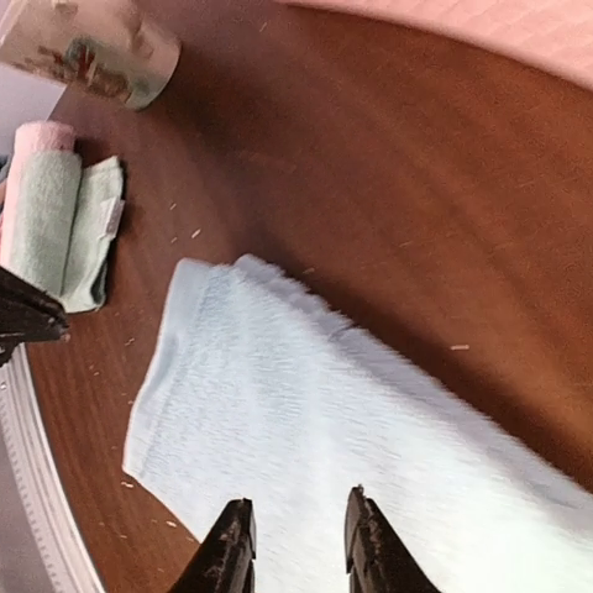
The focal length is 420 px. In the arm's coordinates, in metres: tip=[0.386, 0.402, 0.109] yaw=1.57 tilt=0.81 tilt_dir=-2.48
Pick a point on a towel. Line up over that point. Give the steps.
Towel: pixel (276, 404)
Going straight down, the gripper lands at: (408, 457)
Error right in the picture ~ -0.071 m
Error up in the picture ~ 0.022 m
Picture right, in the arm's axes = (cos(yaw), sin(yaw)) = (cos(1.57), sin(1.57)) = (0.001, 1.000)
Picture up, in the arm's axes = (-sin(yaw), cos(yaw)) = (-1.000, 0.001)
Move = error right * picture right + error up * picture up = -0.071 * (0.001, 1.000) + 0.022 * (-1.000, 0.001) = (-0.022, -0.071) m
Goal = tip + move = (0.386, 0.402) + (-0.022, -0.071) = (0.364, 0.331) m
Distance to move = sqrt((-0.022)**2 + (-0.071)**2) = 0.074 m
Lined up already (within 0.02 m)? 0.074 >= 0.02, so no
